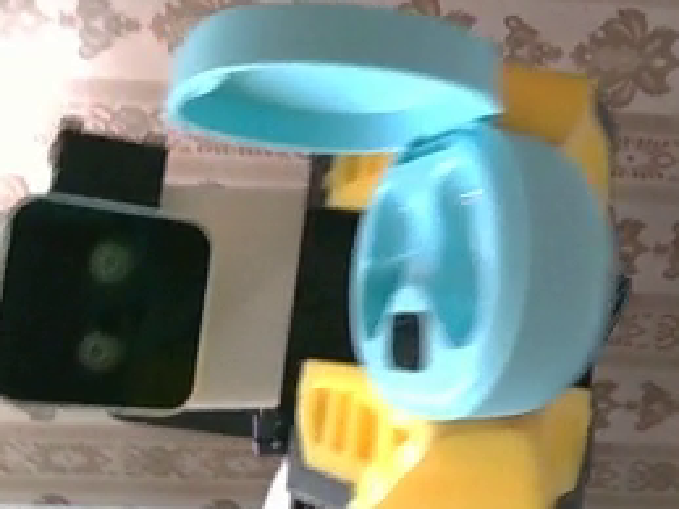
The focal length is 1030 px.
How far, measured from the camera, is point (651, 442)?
0.806m

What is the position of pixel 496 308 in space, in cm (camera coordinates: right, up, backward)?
(1.9, -0.7, -12.3)

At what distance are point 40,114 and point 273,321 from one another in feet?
1.698

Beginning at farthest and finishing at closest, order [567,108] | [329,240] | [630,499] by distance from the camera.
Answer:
[630,499] > [329,240] > [567,108]

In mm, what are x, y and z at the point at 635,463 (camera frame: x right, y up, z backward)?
(242, -171, -817)

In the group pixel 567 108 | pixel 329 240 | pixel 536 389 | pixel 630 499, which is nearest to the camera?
pixel 536 389

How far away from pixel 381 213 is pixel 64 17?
557 millimetres

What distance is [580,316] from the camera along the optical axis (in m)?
0.126

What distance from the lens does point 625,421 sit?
799 mm

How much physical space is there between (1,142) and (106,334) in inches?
21.36

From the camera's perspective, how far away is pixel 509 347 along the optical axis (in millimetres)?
123

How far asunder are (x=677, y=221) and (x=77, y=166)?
56.4cm

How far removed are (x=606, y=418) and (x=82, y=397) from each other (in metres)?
0.647

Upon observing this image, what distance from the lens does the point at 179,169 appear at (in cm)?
72.0

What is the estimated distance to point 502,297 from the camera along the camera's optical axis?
0.123 meters

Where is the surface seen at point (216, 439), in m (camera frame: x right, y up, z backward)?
(-0.094, -0.145, -0.839)

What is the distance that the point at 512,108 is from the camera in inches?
6.66

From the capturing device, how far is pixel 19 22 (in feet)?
2.233

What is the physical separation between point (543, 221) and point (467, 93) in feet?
0.060

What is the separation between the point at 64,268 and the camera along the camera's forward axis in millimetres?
215

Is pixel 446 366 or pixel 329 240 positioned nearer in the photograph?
pixel 446 366

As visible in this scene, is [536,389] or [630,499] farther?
[630,499]
